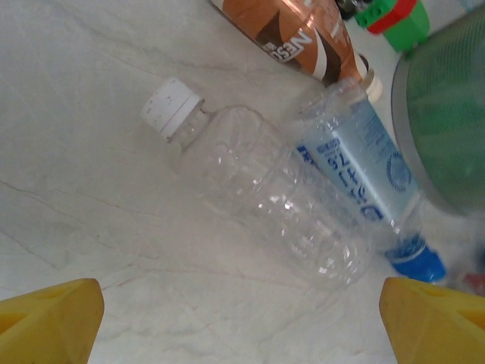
Operator: Please state the horizontal and vertical adjustment that aligns the gripper's axis with the white cap at [174, 104]. [inches]
Robot: 1.3 in left and 1.6 in up.
Operator: What's the camera's distance to the white cap at [174, 104]? [inches]
Robot: Roughly 6.0 in from the viewpoint.
Operator: What is the two-direction offset between the gripper axis and the bottle at [235, 158]? [inches]
Robot: You'd go 0.1 in left and 0.6 in up.
Operator: gripper pushed 5.8 in where it points... still short of the bottle at [235, 158]? (Y/N)
Robot: N
